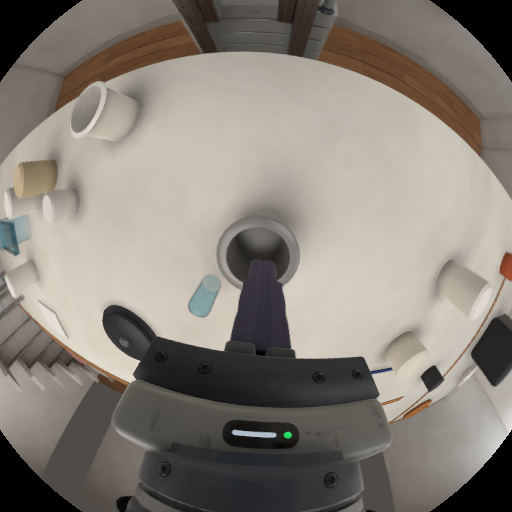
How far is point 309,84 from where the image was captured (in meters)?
0.196

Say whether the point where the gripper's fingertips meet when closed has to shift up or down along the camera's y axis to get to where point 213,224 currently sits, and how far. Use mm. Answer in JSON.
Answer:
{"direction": "up", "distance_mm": 61}

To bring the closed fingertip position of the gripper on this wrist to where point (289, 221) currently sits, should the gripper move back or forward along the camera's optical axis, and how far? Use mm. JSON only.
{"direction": "forward", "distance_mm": 114}

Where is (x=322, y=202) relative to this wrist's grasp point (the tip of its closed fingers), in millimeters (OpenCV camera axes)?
(97, -94, 100)

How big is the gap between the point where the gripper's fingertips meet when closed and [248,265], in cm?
11.0

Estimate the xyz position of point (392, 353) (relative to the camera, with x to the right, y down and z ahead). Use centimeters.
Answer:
(36.4, 26.0, 35.6)

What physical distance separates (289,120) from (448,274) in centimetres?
47.2

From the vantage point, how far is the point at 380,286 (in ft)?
1.037

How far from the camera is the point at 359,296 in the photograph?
1.070ft

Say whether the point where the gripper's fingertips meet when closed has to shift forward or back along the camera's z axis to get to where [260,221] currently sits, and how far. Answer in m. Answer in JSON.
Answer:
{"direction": "forward", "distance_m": 0.029}

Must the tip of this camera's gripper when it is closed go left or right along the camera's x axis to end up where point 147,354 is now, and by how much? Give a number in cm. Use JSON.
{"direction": "left", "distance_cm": 4.2}

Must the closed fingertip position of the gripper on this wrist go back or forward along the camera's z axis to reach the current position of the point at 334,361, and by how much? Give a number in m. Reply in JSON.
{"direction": "back", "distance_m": 0.112}

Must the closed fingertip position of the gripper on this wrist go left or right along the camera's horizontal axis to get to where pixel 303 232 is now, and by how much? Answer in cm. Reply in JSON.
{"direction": "right", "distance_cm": 6.9}

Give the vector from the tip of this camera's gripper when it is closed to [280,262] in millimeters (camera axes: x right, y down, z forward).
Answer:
(28, -2, 89)

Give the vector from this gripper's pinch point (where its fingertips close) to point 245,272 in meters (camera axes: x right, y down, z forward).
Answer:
(-0.020, 0.011, 0.084)

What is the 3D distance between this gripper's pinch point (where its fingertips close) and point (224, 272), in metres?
0.070

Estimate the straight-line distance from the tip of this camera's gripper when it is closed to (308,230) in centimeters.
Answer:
15.0

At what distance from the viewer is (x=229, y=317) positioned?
356 millimetres

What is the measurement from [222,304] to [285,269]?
176 mm

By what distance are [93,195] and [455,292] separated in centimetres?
81.6
